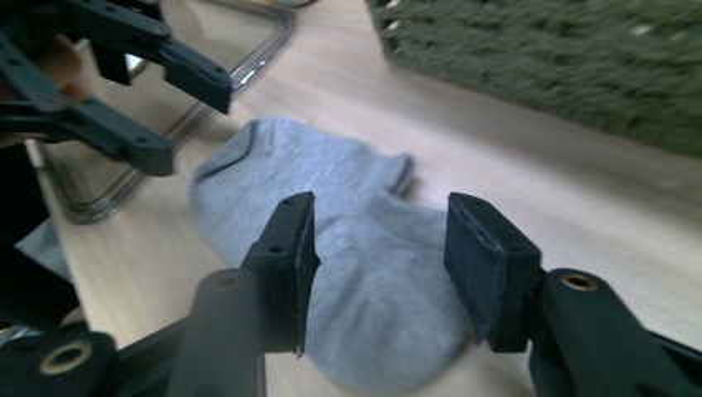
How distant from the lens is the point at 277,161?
18.2cm

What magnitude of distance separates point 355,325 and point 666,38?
123 millimetres

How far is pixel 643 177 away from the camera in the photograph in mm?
116

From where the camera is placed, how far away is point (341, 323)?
125 mm

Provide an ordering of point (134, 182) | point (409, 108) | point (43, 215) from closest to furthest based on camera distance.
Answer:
1. point (409, 108)
2. point (134, 182)
3. point (43, 215)

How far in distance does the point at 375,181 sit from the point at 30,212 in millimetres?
1475

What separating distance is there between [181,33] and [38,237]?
143.3cm

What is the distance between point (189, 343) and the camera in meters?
0.052

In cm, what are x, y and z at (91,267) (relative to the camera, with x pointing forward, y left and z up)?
(19.7, 14.3, -3.9)

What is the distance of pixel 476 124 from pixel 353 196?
0.197ft

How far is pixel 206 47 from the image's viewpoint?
0.287 metres

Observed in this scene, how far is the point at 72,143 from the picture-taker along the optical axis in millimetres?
284

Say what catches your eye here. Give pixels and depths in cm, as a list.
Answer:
- sock [346, 248]: 14.4 cm

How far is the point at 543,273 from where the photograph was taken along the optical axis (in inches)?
2.77

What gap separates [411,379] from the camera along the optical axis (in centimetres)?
11.2

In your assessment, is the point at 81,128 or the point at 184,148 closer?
the point at 81,128

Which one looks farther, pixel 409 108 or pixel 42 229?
pixel 42 229

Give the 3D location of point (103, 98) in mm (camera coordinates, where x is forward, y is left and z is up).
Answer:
(309, 213, 85)
